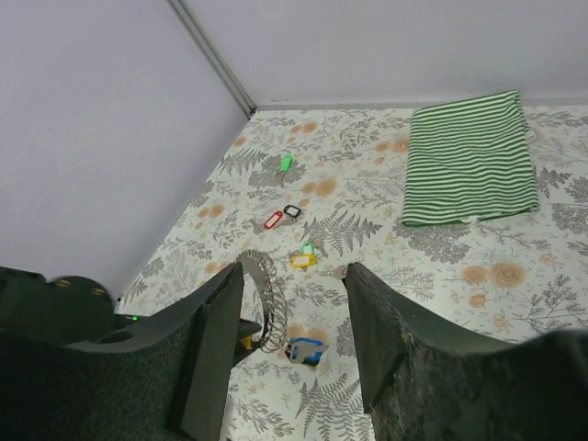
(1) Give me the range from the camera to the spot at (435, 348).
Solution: approximately 6.0 cm
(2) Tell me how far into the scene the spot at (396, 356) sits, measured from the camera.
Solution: approximately 7.7 cm
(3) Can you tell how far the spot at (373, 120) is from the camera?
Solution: approximately 78.8 cm
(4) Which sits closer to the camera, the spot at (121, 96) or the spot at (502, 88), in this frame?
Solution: the spot at (502, 88)
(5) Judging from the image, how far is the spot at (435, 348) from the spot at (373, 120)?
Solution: approximately 78.2 cm
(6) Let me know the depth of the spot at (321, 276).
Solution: approximately 61.7 cm
